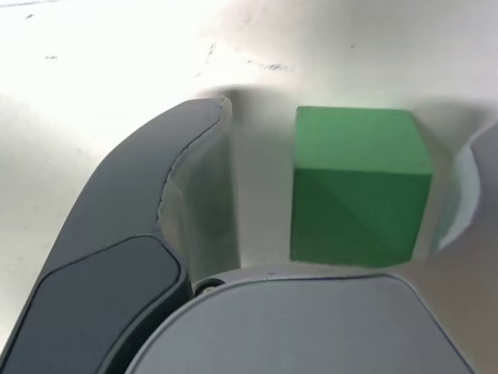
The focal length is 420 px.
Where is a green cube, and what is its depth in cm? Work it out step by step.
Pixel: (361, 187)
Endpoints: (293, 184), (428, 190)
Apparent span = √((428 − 293)² + (190 − 184)²) = 135 px
Actual span ≈ 3.7 cm
Distance = focal length × actual span ÷ apparent span = 420 × 3.7 ÷ 135 = 11.5 cm
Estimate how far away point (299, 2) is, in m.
0.135
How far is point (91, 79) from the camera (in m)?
0.164
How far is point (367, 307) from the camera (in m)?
0.056
